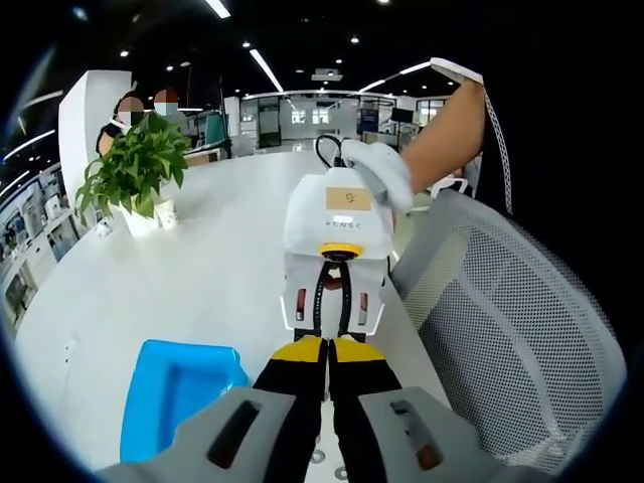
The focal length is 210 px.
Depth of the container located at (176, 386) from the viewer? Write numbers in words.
fifteen centimetres
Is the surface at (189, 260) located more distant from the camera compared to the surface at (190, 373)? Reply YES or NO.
YES
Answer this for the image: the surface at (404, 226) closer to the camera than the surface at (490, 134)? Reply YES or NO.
NO
